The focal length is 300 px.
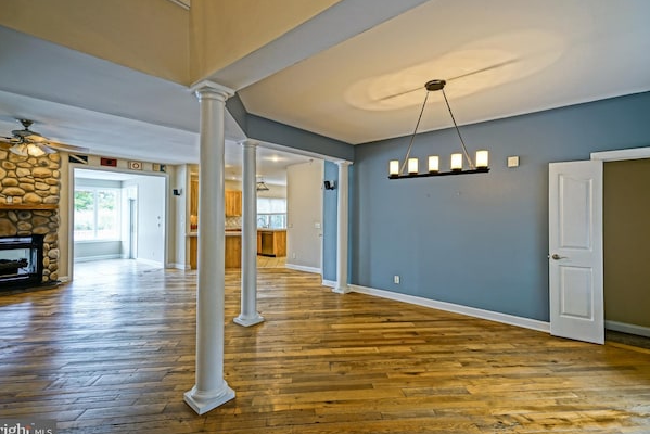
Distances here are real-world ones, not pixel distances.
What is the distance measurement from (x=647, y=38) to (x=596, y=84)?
2.78 feet

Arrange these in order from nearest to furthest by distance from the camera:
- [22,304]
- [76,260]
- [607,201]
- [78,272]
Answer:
[607,201], [22,304], [78,272], [76,260]

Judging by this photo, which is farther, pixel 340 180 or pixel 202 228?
pixel 340 180

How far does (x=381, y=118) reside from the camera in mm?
4116

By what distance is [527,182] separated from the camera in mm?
3895

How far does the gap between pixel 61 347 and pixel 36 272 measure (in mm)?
3736

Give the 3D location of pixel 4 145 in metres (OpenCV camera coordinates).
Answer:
(-5.76, -1.28, 5.48)

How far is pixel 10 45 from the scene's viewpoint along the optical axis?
179cm

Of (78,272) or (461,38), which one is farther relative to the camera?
(78,272)

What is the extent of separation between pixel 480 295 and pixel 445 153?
2139 millimetres

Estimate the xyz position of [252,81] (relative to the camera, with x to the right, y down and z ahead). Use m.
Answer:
(-0.56, -1.04, 2.30)

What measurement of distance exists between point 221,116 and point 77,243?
31.4ft

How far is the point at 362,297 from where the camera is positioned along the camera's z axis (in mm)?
5285

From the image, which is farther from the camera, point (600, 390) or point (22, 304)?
point (22, 304)

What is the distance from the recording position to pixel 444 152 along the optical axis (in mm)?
4561

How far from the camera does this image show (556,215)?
360 centimetres

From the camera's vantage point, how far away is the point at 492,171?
415 cm

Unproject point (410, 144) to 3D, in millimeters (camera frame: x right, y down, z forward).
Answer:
(1284, -1080, 4462)

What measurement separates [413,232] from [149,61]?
4.14m

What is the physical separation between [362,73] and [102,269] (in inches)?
329

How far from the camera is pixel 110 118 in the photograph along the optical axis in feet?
13.4

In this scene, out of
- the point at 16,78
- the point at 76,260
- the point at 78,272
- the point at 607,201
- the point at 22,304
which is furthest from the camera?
the point at 76,260

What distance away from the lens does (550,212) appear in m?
3.64
